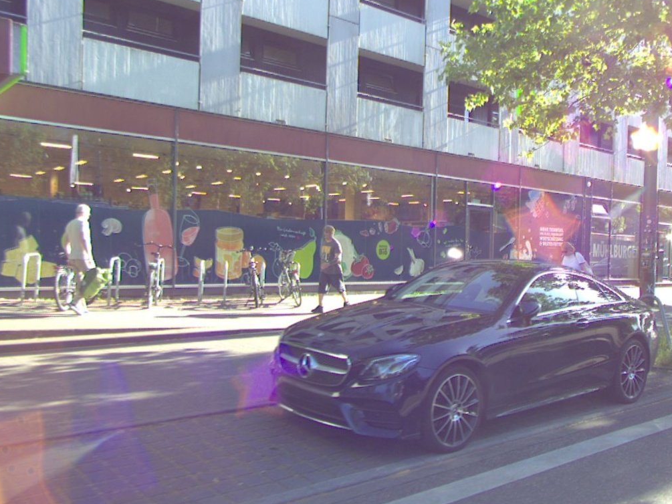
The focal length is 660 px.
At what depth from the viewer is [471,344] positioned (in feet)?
17.1

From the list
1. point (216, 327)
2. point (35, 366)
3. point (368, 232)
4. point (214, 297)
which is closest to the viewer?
point (35, 366)

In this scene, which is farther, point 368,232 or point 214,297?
point 368,232

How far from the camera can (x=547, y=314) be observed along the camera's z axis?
5883mm

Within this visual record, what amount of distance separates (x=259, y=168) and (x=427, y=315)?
1447cm

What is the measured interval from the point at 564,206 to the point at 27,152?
55.4 ft

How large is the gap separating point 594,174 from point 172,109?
54.0 ft

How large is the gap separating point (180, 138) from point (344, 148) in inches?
176

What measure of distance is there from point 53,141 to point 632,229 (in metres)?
23.1

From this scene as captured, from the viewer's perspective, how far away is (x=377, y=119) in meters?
20.4

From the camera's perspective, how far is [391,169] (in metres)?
18.6

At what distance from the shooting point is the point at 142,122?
1366 cm

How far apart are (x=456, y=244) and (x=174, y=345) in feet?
39.2

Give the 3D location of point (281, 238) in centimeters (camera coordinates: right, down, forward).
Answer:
(-128, -31, 1576)

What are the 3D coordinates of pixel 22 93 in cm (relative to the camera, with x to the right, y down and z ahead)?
(-569, -276, 1229)

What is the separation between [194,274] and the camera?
47.3 ft

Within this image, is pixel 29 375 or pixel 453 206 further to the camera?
pixel 453 206

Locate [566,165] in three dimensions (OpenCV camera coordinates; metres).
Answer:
(9.38, -3.40, 26.72)

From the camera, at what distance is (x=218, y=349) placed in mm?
8998

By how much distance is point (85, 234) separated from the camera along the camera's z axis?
10.8m

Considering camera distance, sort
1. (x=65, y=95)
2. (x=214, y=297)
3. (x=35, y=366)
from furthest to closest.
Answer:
(x=214, y=297), (x=65, y=95), (x=35, y=366)

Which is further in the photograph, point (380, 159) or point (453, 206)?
point (453, 206)

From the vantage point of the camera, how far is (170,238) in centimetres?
1404
